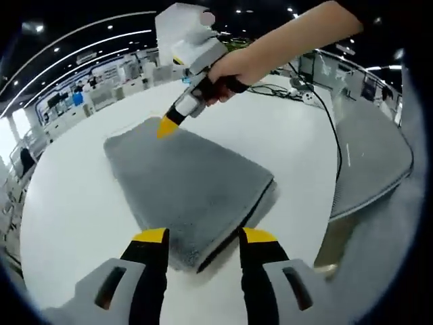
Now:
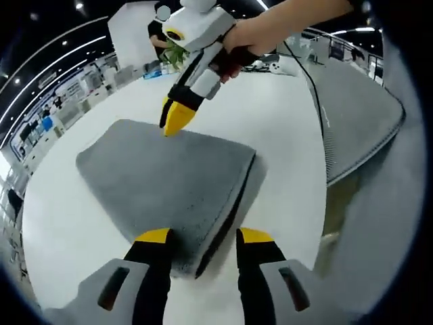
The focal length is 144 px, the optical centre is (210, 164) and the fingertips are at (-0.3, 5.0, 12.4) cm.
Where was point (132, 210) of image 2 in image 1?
[151, 202]
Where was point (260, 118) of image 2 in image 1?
[284, 146]
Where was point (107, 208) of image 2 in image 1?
[128, 195]
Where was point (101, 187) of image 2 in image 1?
[126, 175]
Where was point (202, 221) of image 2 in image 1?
[213, 228]
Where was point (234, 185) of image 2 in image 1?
[247, 202]
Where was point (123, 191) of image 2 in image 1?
[148, 184]
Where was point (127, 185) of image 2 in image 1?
[150, 178]
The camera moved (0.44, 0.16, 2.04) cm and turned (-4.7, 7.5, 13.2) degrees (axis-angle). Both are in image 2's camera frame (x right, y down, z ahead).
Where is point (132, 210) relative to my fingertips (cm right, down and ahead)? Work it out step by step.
In image 1: (151, 202)
Lens distortion: too large to triangulate
Estimated depth ≈ 14.6 cm
Right of the camera ≈ -9.3 cm
Down from the camera ≈ 5.6 cm
From the fingertips = (right, down, depth) - fingertips = (-9.3, 5.6, 14.6) - (-0.3, 5.0, 12.4) = (-9.0, 0.6, 2.2) cm
Would closing now pinch that exact spot? no
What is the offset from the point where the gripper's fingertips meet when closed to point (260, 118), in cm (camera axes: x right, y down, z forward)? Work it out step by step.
In image 1: (284, 146)
Lens distortion: small
Corrected for the turn = (284, 146) rotated by (4.7, -7.5, -13.2) degrees = (256, 121)
Disparity in x = 256 - 260 = -4 px, too small to triangulate
Estimated depth ≈ 26.6 cm
Right of the camera ≈ 9.9 cm
Down from the camera ≈ -9.1 cm
From the fingertips = (right, down, depth) - fingertips = (9.9, -9.1, 26.6) - (-0.3, 5.0, 12.4) = (10.2, -14.1, 14.2) cm
Would closing now pinch that exact spot? no
